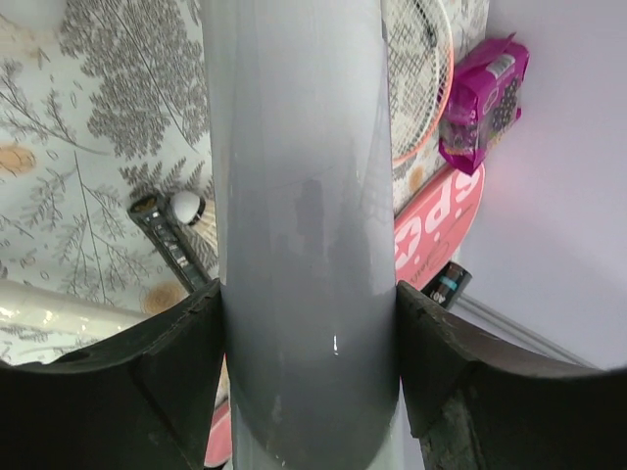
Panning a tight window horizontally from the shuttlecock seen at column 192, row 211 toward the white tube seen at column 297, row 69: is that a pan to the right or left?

Right

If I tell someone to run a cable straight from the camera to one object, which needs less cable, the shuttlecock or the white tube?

The white tube

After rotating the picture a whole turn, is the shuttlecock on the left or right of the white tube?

Left

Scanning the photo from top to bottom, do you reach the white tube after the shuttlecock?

No

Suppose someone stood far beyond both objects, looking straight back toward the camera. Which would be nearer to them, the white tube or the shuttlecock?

The shuttlecock

